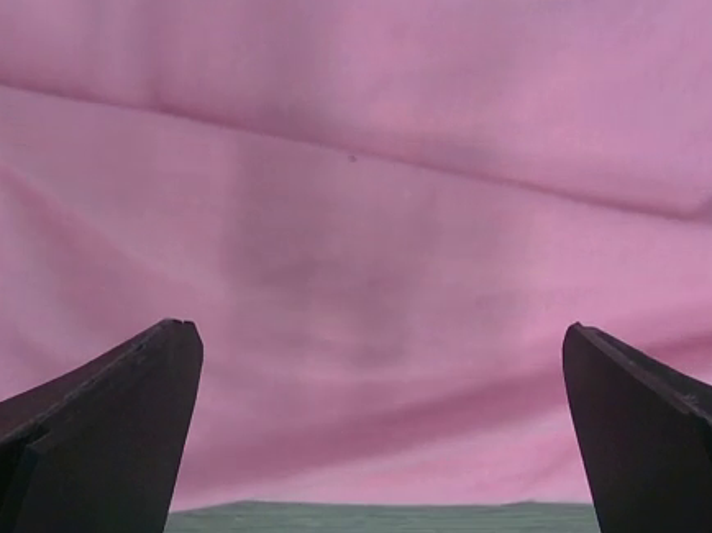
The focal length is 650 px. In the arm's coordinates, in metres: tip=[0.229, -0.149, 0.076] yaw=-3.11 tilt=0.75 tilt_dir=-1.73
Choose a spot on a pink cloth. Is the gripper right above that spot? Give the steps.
Pink cloth: at (381, 122)
Going straight down, the gripper lands at: (351, 298)
Gap right in the image ≈ 0.010 m
Gap up in the image ≈ 0.054 m
Image right, in the arm's axes = (cos(yaw), sin(yaw)) = (cos(-3.11), sin(-3.11)) = (-1.000, -0.032)
Image up, in the arm's axes = (-sin(yaw), cos(yaw)) = (0.032, -1.000)
Move = gap right * image right + gap up * image up = 0.010 * (-1.000, -0.032) + 0.054 * (0.032, -1.000) = (-0.008, -0.054) m
Goal = tip + move = (0.229, -0.149) + (-0.008, -0.054) = (0.221, -0.203) m
Length of the move = sqrt((-0.008)^2 + (-0.054)^2) = 0.055 m
Lined up (within 0.02 m)? 0.055 >= 0.02, so no
